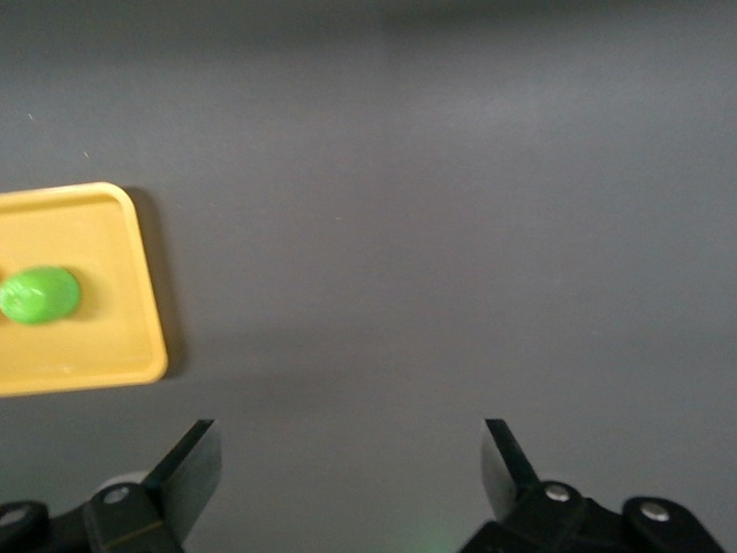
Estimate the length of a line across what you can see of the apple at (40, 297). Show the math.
True span ~ 7.1 cm
Edge pixels: (40, 267), (40, 323)
Span in the image = 323 - 267 = 56 px
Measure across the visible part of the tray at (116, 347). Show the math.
True span ~ 26.7 cm
Edge pixels: (65, 187), (84, 387)
Span in the image = sqrt((84 - 65)**2 + (387 - 187)**2) = 201 px
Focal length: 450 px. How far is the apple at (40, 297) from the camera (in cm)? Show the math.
Distance from the camera = focal length * true span / span in the image = 450 * 7.1 / 56 = 57.1 cm
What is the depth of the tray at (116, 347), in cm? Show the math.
Distance from the camera = focal length * true span / span in the image = 450 * 26.7 / 201 = 59.8 cm
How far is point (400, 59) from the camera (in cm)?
52.5
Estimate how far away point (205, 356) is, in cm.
61.0
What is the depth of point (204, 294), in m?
0.59
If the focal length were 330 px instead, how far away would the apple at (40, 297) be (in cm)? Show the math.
Distance from the camera = focal length * true span / span in the image = 330 * 7.1 / 56 = 41.8 cm
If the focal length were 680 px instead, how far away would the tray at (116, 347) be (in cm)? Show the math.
Distance from the camera = focal length * true span / span in the image = 680 * 26.7 / 201 = 90.3 cm
